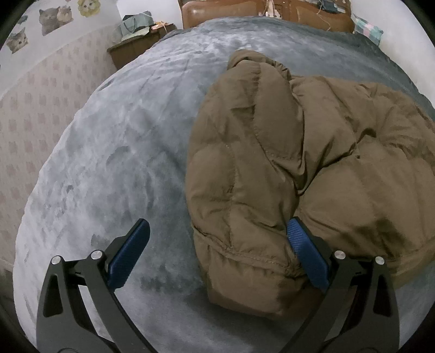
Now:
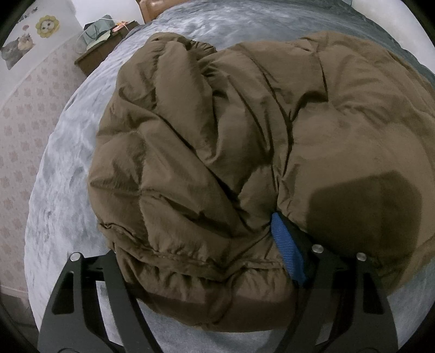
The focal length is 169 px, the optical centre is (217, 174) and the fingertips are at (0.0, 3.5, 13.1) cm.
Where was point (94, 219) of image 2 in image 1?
[144, 203]
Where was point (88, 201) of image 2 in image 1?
[136, 183]
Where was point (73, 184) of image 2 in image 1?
[112, 162]
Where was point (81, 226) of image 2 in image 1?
[122, 208]
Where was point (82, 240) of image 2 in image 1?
[123, 224]
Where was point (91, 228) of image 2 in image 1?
[138, 212]
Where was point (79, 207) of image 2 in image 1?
[121, 187]
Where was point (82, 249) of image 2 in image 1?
[119, 233]
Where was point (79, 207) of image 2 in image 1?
[121, 188]
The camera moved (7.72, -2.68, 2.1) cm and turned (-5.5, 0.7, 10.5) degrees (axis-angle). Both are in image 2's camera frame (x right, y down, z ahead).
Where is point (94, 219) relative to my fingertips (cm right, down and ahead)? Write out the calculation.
Same point in image 1: (144, 203)
Lens distortion: too large to triangulate
Estimated depth ≈ 17.4 cm
Right of the camera ≈ -16.5 cm
Down from the camera ≈ 6.0 cm
From the fingertips = (right, down, depth) − fingertips = (-16.5, 6.0, 17.4) − (0.0, 3.5, 13.1) = (-16.5, 2.5, 4.3) cm
Would closing now pinch that exact spot? no
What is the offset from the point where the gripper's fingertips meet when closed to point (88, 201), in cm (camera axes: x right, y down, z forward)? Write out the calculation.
Same point in image 1: (136, 183)
Lens distortion: too large to triangulate
Estimated depth ≈ 18.8 cm
Right of the camera ≈ -18.7 cm
Down from the camera ≈ 3.9 cm
From the fingertips = (right, down, depth) − fingertips = (-18.7, 3.9, 18.8) − (0.0, 3.5, 13.1) = (-18.7, 0.4, 5.7) cm
Would closing now pinch that exact spot? no
